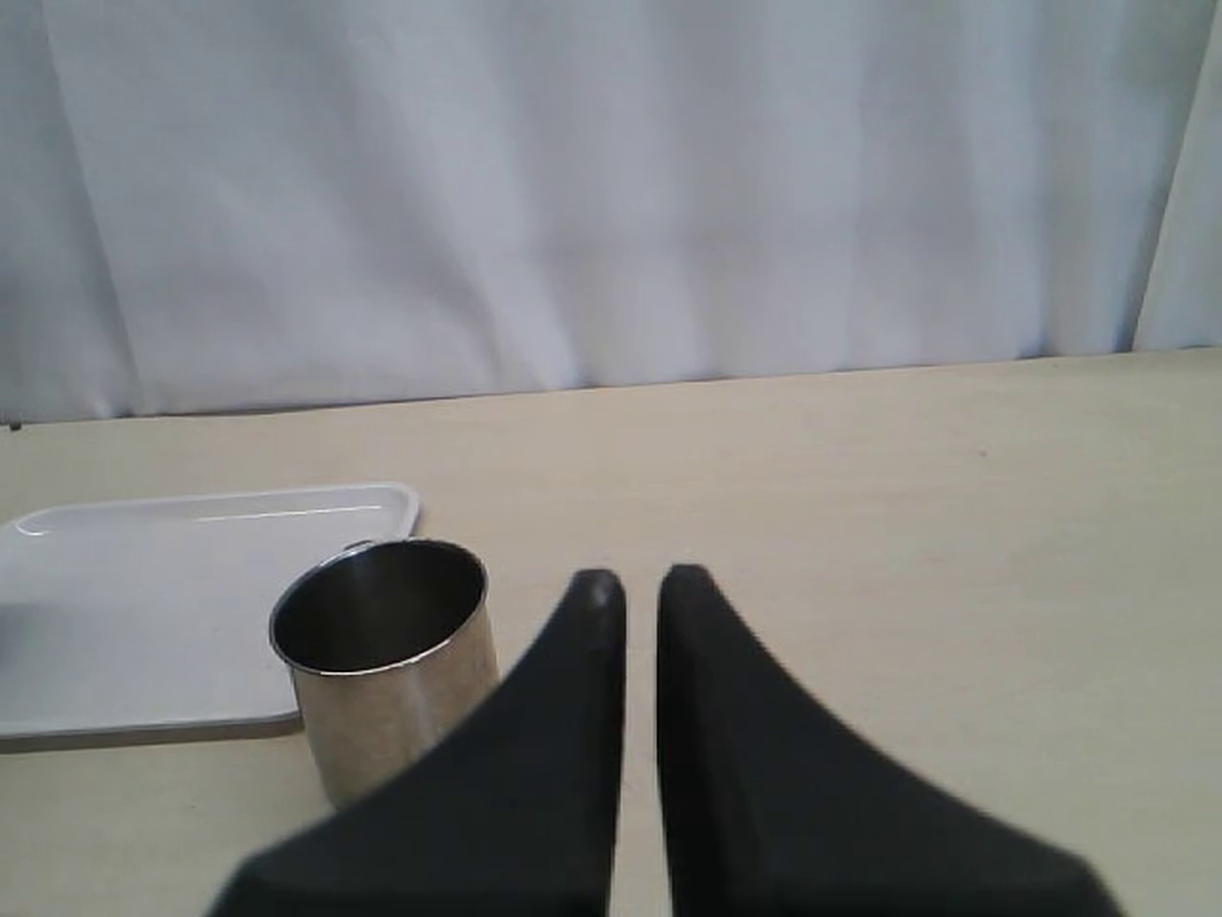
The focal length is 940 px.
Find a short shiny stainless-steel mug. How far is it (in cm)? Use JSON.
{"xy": [384, 631], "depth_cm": 40.9}
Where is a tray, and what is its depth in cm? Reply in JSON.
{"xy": [138, 602], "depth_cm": 51.6}
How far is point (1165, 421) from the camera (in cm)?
60.0
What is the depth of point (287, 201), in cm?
66.7
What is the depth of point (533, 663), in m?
0.090
